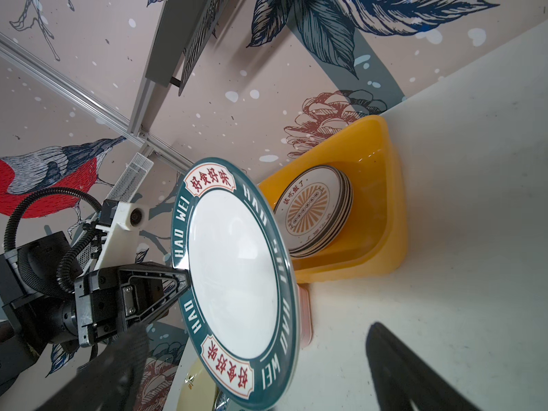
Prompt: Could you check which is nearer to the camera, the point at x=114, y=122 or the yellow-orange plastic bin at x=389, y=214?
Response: In the comparison between the point at x=114, y=122 and the yellow-orange plastic bin at x=389, y=214, the closer to the camera is the yellow-orange plastic bin at x=389, y=214.

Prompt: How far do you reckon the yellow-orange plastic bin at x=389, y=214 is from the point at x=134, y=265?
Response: Between the yellow-orange plastic bin at x=389, y=214 and the point at x=134, y=265, the distance is 11 in.

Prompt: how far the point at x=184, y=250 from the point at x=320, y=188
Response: A string stretched from the point at x=184, y=250 to the point at x=320, y=188 would measure 11 in.

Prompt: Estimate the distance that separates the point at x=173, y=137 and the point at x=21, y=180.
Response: The estimated distance from the point at x=21, y=180 to the point at x=173, y=137 is 16 in.

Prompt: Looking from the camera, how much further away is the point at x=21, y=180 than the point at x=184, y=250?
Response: Compared with the point at x=184, y=250, the point at x=21, y=180 is farther from the lens by 12 in.

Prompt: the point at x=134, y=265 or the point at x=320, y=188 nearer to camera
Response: When the point at x=134, y=265 and the point at x=320, y=188 are compared by distance to the camera, the closer is the point at x=134, y=265.

